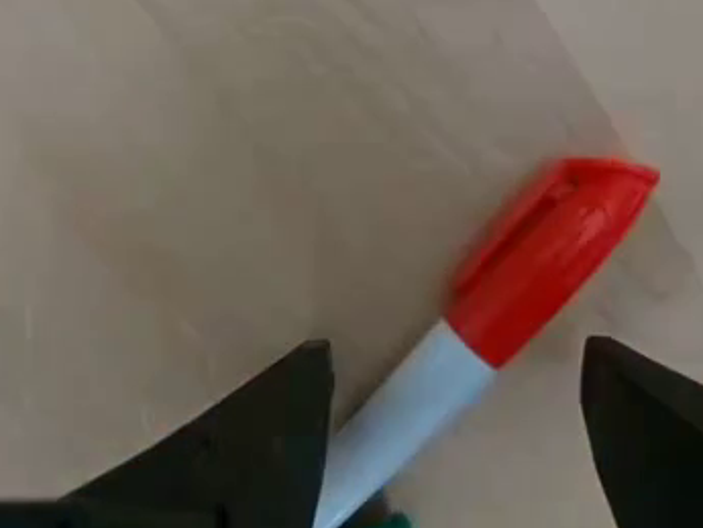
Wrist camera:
Q: width of the red cap at pixel <561, 227>? Use m.
A: 0.015 m.
Q: What is the true length of the red cap at pixel <561, 227>, not its size in pixels? Use m.
A: 0.033 m.
